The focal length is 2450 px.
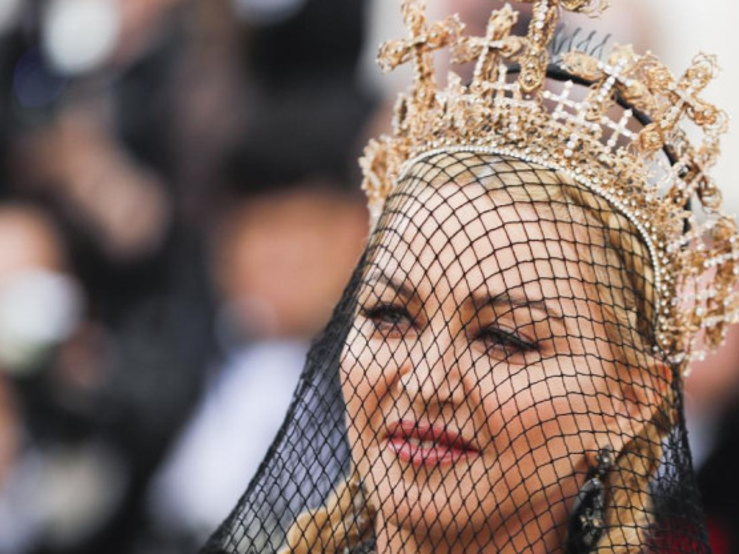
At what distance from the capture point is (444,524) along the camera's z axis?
4.35m

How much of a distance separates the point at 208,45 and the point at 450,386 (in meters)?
5.64

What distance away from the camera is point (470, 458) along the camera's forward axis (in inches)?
170

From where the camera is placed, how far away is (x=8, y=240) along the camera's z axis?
1006cm

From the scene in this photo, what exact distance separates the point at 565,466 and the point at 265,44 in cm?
545

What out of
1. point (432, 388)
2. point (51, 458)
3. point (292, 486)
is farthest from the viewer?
point (51, 458)

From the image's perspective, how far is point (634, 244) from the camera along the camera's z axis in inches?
186

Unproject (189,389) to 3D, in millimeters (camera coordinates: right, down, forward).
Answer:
(-671, 420, 9141)

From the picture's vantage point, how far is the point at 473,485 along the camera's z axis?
14.1 ft

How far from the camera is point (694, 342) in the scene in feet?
16.5

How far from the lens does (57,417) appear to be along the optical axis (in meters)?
9.59

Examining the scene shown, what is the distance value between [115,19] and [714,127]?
18.5ft

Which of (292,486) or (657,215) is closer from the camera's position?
(657,215)

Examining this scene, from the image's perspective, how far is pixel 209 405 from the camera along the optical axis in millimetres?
9070

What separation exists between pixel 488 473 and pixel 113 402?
17.2 ft

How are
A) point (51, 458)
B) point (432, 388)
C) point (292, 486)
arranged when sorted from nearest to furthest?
1. point (432, 388)
2. point (292, 486)
3. point (51, 458)

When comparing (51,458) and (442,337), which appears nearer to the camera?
(442,337)

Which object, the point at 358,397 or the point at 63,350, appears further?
the point at 63,350

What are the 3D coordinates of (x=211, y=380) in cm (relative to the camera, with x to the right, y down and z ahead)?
(-59, 38, 913)

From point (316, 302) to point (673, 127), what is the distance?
435 centimetres

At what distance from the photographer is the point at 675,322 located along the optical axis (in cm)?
486

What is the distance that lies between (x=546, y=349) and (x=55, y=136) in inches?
240

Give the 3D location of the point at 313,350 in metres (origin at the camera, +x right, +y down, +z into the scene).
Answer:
(-0.12, 0.15, 5.12)
